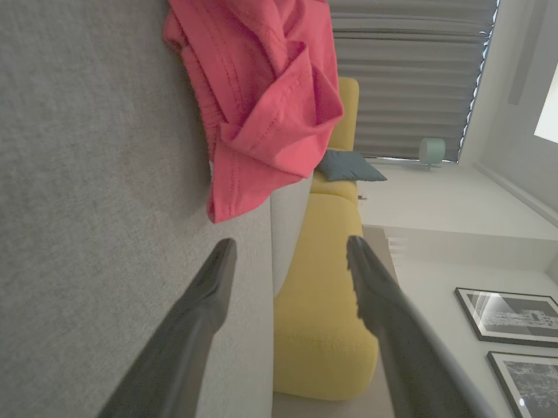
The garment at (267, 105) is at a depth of 0.156 m.
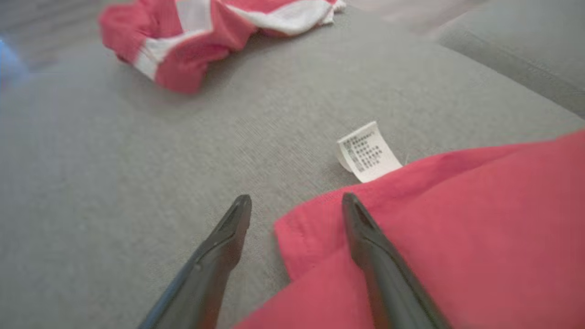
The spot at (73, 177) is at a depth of 0.153 m.
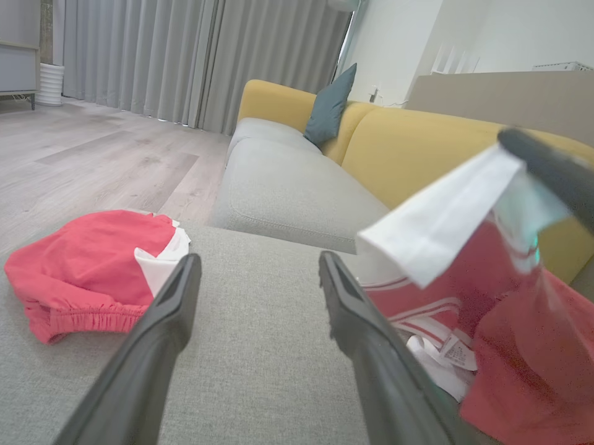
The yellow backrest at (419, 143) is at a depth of 1.079 m.
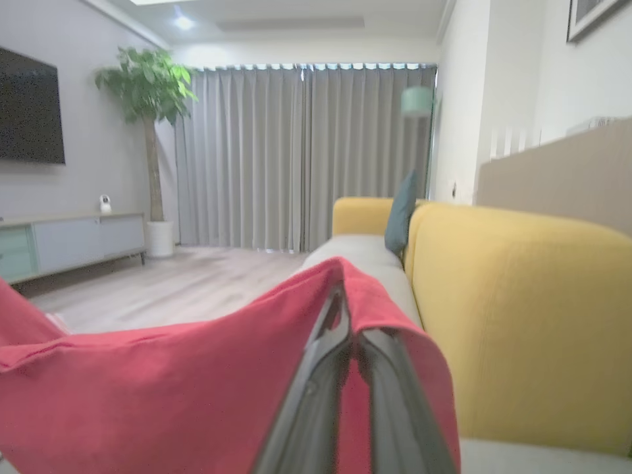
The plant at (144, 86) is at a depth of 3.165 m.
